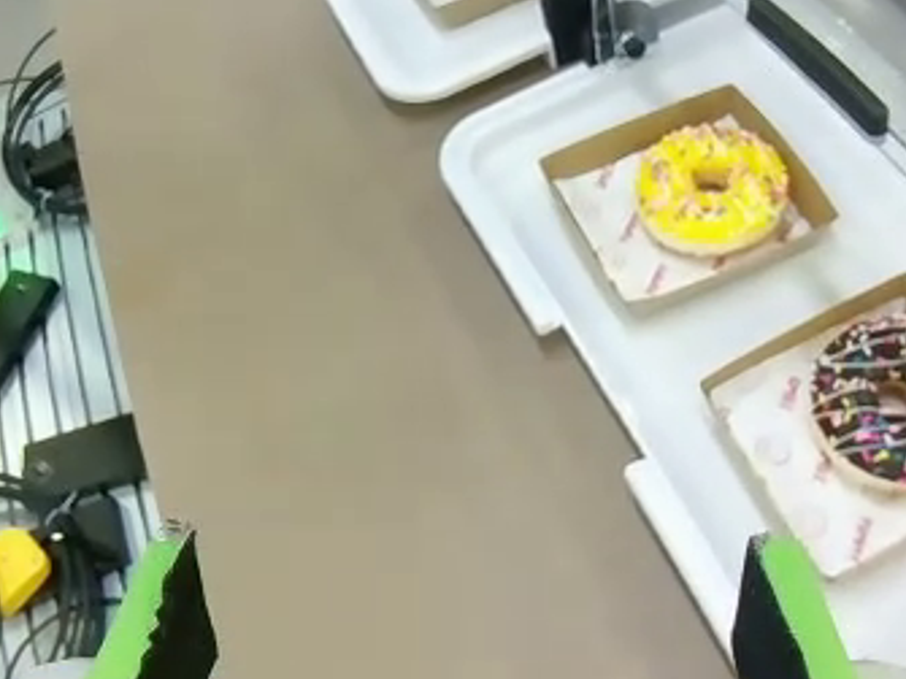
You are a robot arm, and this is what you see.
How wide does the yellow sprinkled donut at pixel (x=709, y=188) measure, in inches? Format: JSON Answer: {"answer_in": 3.6}
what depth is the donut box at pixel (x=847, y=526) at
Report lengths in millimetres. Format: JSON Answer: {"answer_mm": 463}
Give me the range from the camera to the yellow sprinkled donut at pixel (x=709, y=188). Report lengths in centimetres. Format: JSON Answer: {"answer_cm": 59.5}
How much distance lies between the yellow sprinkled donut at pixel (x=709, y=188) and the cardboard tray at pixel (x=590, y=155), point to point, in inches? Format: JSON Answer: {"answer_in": 3.2}
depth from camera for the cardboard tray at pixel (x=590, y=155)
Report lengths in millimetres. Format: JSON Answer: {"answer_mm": 625}
